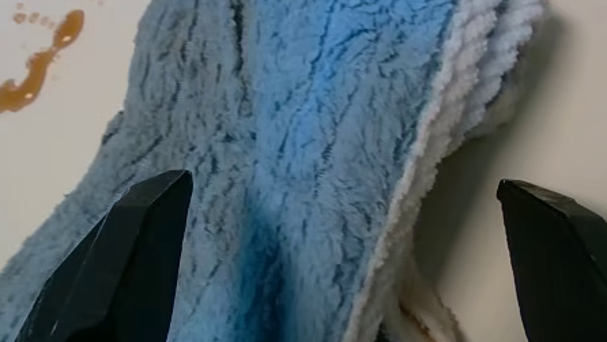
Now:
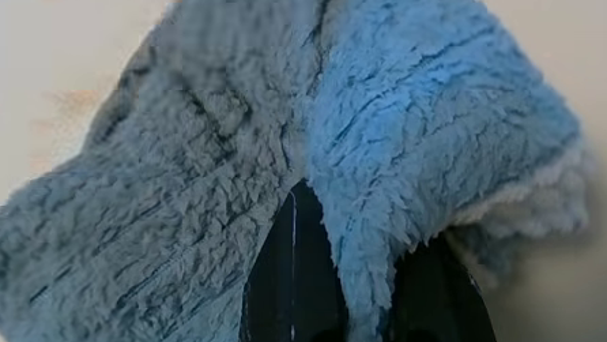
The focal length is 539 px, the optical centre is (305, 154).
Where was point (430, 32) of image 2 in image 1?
moved
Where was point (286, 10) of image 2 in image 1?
moved
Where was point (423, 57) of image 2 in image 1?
moved
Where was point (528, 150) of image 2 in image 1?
moved
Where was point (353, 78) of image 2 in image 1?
moved
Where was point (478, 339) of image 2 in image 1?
on the gripper
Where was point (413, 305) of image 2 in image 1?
on the gripper
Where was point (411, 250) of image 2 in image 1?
on the gripper
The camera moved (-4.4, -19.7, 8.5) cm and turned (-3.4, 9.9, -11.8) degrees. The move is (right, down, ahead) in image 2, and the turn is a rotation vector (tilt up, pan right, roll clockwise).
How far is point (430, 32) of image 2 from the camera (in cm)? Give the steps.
Match in image 1: it moved, so can't triangulate
Depth ≈ 9.8 cm
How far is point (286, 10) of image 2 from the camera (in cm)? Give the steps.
Match in image 1: it moved, so can't triangulate
Depth ≈ 11.8 cm
